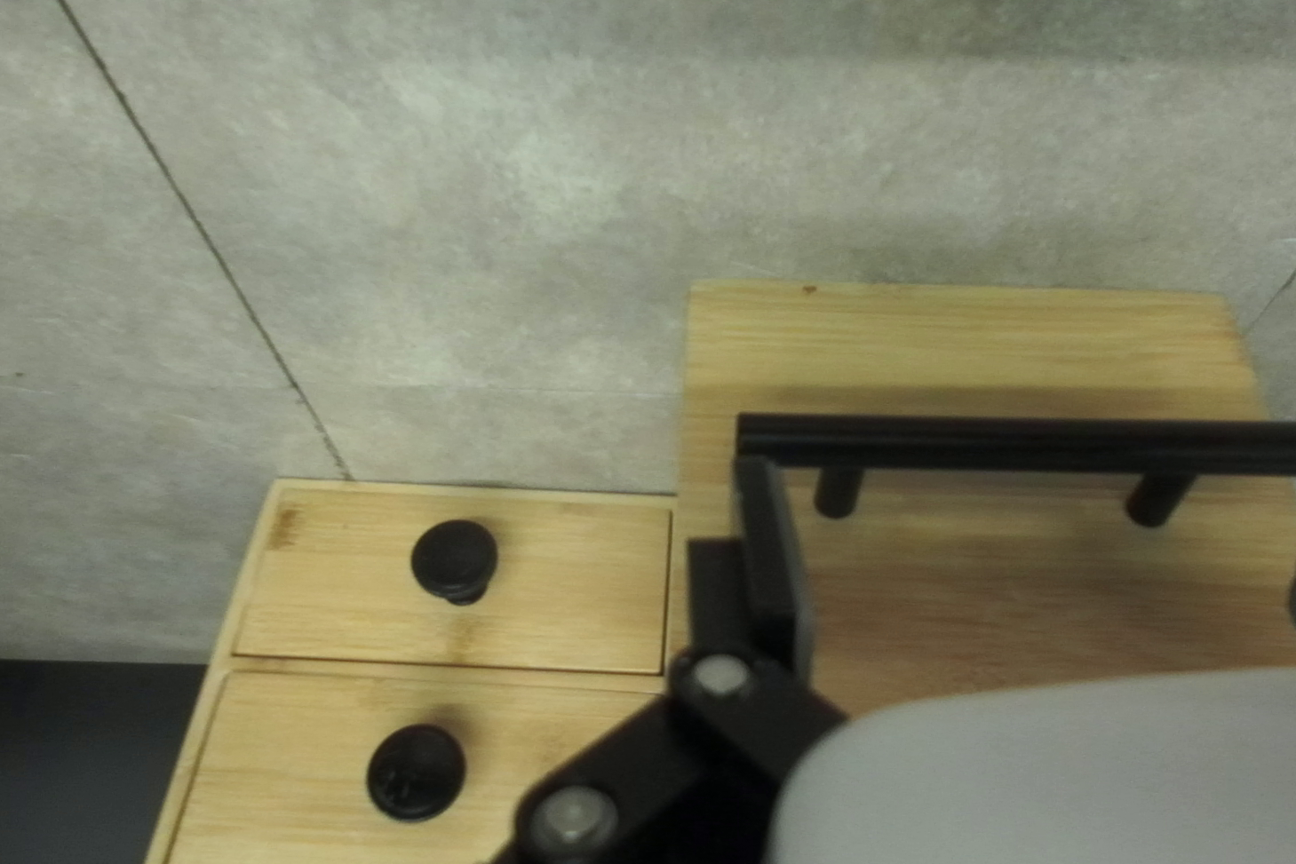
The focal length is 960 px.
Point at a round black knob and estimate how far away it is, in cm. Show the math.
Position in the image: (453, 559)
Opposite edges: (417, 542), (492, 574)
Size in pixels = √((492 − 417)² + (574 − 542)²) = 82 px
Real size ≈ 3.0 cm
Depth = focal length × real size / size in pixels = 960 × 3.0 / 82 = 35.1 cm
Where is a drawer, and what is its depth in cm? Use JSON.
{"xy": [335, 602], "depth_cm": 35.8}
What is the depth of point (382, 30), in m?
0.217
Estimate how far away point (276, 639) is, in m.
0.350
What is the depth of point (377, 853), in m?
0.311
